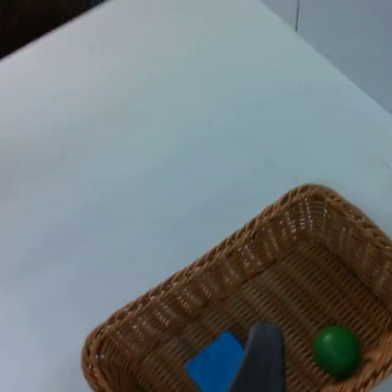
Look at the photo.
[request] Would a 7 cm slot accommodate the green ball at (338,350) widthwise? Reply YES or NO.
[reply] YES
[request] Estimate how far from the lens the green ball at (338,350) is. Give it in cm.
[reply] 46.3
